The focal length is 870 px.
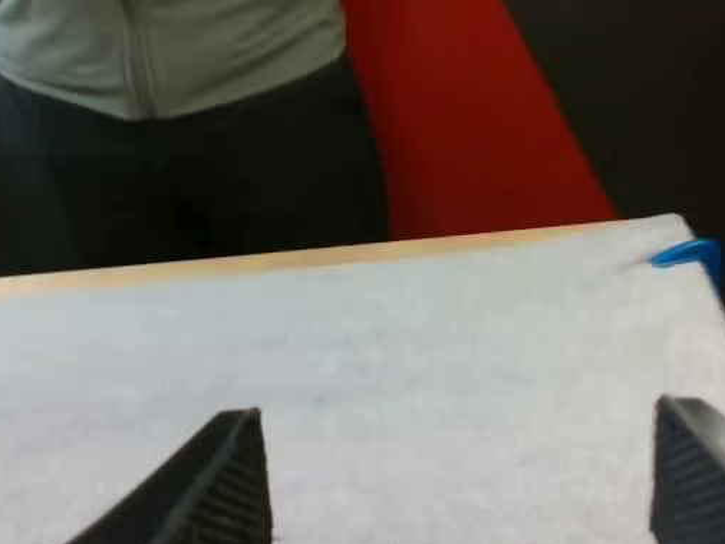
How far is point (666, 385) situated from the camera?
1.897 ft

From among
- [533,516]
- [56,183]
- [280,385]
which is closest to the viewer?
[533,516]

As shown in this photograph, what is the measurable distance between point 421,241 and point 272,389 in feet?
0.76

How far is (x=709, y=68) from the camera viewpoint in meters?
0.99

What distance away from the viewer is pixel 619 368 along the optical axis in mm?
602

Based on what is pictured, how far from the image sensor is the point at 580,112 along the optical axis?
3.399 feet

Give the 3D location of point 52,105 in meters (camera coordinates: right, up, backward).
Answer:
(-0.298, 0.160, -0.867)

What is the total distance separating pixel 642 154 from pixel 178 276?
1.902ft

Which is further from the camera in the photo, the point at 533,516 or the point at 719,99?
the point at 719,99

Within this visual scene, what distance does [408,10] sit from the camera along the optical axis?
3.258 feet

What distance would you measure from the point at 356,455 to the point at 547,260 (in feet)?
0.88

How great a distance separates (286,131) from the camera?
873mm

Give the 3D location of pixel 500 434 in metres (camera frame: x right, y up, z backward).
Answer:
(0.090, -0.106, -0.565)

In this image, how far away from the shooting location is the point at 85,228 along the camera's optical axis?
3.060ft

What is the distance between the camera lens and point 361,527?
1.693ft

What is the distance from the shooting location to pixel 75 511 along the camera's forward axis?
57.2 cm

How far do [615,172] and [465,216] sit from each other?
0.19 m

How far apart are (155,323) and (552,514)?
0.40 m

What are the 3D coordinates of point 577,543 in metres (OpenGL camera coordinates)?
(0.119, -0.150, -0.478)

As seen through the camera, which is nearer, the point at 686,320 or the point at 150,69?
the point at 686,320

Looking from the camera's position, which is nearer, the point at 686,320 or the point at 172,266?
the point at 686,320

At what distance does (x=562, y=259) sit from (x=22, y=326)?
47.7 cm

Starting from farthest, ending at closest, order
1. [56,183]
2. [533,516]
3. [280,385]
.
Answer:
[56,183] → [280,385] → [533,516]
